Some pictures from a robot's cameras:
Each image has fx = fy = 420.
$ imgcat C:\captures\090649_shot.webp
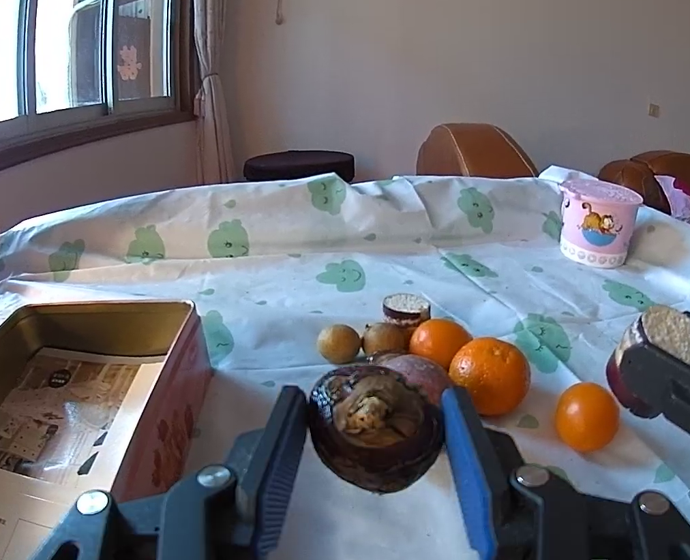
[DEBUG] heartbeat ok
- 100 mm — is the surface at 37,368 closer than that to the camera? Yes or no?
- No
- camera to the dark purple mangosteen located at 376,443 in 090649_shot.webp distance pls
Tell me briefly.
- Estimated at 102 mm.
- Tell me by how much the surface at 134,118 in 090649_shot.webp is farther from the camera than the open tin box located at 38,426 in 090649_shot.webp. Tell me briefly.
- Estimated 1451 mm.
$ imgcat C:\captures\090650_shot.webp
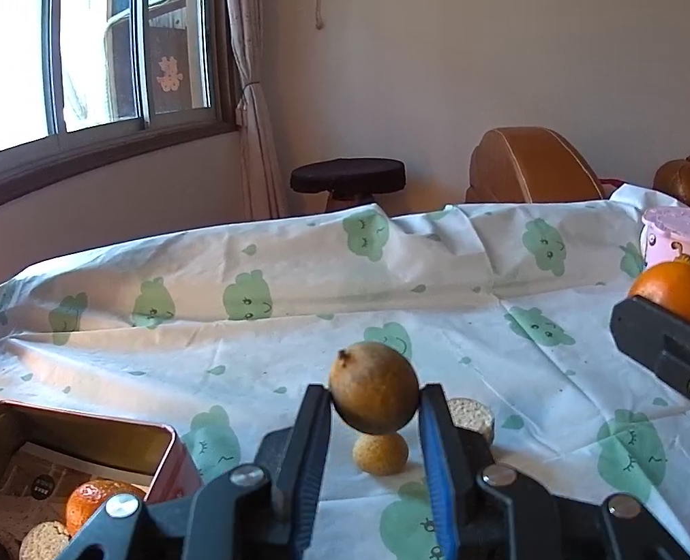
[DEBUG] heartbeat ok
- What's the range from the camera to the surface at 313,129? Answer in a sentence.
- It's 2427 mm away.
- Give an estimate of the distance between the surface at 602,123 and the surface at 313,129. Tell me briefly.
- Around 1763 mm.
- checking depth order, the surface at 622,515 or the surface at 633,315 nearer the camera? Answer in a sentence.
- The surface at 622,515 is closer.
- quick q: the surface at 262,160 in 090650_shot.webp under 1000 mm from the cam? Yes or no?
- No
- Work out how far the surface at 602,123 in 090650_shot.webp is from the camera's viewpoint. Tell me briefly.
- 2016 mm or so.
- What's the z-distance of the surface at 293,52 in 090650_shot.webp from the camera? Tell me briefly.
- Maybe 2262 mm.
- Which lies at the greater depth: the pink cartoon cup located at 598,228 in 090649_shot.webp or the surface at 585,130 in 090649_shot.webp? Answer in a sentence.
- It's the surface at 585,130 in 090649_shot.webp.
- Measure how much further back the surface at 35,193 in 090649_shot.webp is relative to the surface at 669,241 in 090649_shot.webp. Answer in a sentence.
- It's 716 mm deeper.
